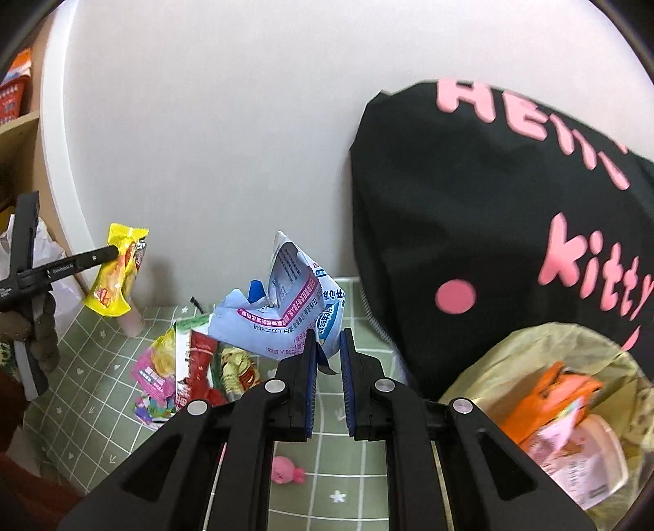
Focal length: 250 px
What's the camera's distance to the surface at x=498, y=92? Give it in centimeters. The depth of the surface at x=498, y=92 is 16 cm.
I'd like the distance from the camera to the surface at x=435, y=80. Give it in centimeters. The z-distance from the camera to the surface at x=435, y=80 is 19 cm.
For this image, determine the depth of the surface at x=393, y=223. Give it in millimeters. From the lens, the surface at x=393, y=223 is about 217 mm away.
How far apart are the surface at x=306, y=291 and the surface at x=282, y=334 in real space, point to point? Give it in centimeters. The vector from the surface at x=306, y=291 to the surface at x=282, y=334 has a length of 3 cm.
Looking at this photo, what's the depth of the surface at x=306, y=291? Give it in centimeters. In this image, the depth of the surface at x=306, y=291 is roughly 12 cm.
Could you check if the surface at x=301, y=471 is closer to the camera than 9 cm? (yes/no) no
